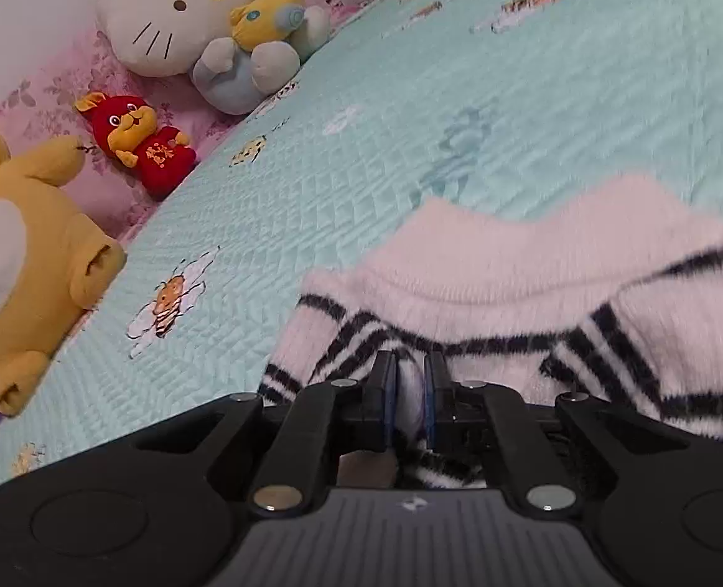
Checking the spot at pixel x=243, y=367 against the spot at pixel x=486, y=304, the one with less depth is the spot at pixel x=486, y=304.
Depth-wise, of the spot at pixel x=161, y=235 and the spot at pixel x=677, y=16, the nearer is the spot at pixel x=677, y=16.
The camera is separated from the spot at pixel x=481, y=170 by 22 centimeters.
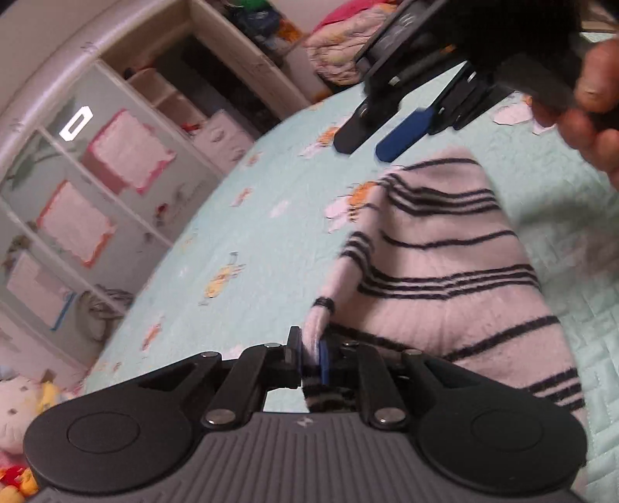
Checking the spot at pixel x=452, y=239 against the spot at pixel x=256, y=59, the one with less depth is the spot at pixel x=452, y=239.
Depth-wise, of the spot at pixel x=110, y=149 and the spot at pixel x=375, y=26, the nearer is the spot at pixel x=375, y=26.
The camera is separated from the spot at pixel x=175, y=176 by 207 centimeters.
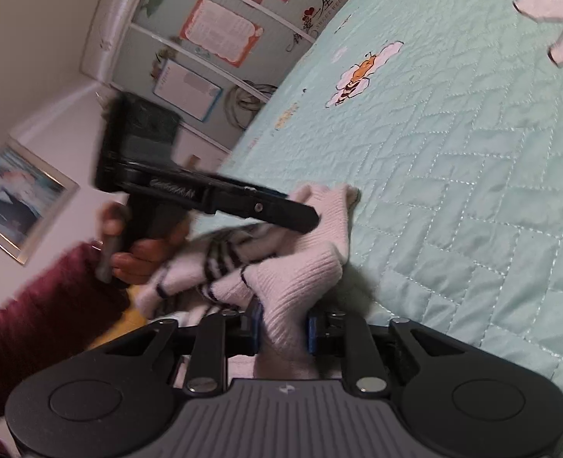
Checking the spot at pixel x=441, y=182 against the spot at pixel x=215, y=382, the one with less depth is the spot at pixel x=215, y=382.
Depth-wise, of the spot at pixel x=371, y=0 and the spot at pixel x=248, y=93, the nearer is the spot at pixel x=371, y=0.
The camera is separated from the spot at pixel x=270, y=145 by 57 centimeters.
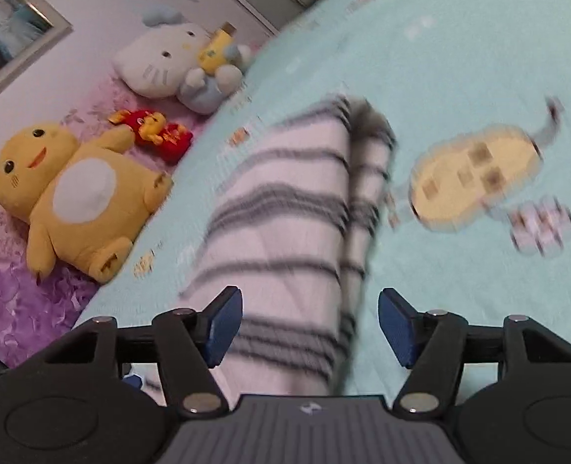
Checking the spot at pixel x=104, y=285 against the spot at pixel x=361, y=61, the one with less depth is the spot at pixel x=361, y=61.
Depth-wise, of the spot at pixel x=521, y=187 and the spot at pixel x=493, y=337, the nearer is the spot at pixel x=493, y=337.
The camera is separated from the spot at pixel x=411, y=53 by 40 centimeters.
